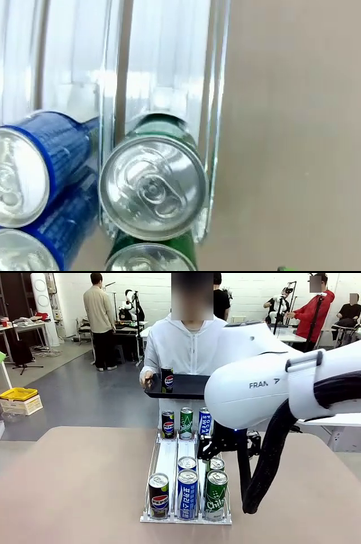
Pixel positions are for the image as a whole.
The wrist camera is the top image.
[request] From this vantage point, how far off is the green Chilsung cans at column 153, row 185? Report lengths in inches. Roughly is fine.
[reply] 6 inches.
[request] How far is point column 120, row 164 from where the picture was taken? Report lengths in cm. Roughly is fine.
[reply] 15 centimetres.
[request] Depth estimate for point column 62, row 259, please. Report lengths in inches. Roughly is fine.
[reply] 6 inches.
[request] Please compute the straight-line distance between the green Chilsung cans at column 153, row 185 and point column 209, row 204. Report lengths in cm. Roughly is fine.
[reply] 16 centimetres.
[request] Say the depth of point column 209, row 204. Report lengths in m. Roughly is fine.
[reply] 0.30 metres.
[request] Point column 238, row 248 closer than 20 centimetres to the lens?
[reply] No.
